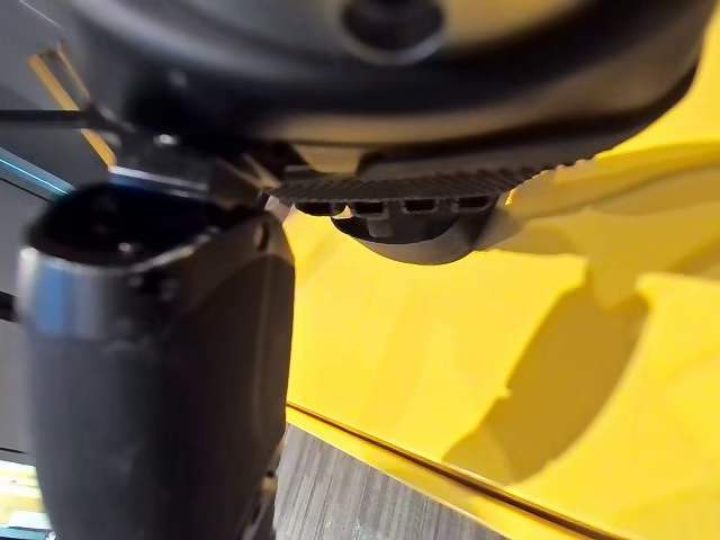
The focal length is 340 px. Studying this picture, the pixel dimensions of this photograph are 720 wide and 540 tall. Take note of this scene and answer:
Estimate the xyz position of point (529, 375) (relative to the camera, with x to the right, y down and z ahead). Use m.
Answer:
(0.081, 0.049, 0.169)

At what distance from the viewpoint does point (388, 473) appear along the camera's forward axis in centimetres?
20.6

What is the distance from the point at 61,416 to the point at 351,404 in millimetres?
234

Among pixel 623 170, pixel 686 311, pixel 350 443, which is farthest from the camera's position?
pixel 350 443

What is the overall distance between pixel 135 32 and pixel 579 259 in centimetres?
19.6

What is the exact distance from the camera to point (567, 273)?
0.582ft

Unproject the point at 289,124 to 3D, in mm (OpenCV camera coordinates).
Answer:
(-11, -22, 49)

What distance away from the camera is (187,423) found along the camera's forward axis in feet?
0.16

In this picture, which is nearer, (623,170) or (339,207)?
(339,207)

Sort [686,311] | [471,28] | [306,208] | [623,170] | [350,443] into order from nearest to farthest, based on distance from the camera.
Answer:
[471,28]
[306,208]
[686,311]
[623,170]
[350,443]

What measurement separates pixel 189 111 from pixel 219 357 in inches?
1.42

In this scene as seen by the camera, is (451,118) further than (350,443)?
No

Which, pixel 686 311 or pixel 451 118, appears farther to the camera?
pixel 686 311

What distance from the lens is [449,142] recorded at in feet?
0.18

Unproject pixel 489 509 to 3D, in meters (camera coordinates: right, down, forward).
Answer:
(0.057, 0.107, 0.155)

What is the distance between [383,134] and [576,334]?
155 millimetres

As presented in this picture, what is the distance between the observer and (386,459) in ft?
0.70

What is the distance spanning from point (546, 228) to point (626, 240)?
0.04 m

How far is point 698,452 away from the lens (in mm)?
113

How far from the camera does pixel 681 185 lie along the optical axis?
15.5 cm

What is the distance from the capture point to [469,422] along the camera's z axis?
0.597 ft

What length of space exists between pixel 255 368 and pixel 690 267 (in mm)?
174

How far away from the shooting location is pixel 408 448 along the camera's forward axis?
8.01 inches
